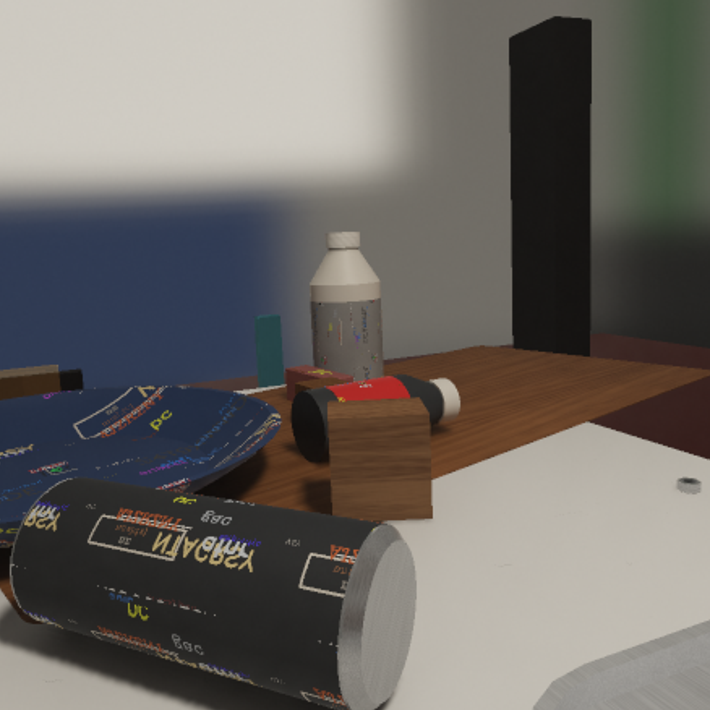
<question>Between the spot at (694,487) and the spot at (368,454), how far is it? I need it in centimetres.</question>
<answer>17.0 centimeters</answer>
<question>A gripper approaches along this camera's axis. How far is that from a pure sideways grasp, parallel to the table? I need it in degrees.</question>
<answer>10°</answer>
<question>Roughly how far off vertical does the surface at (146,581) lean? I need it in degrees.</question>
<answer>23°</answer>
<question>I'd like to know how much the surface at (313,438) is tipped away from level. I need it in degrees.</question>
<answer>90°</answer>
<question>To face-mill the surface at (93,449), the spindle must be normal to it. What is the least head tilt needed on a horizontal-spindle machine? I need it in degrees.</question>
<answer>90°</answer>
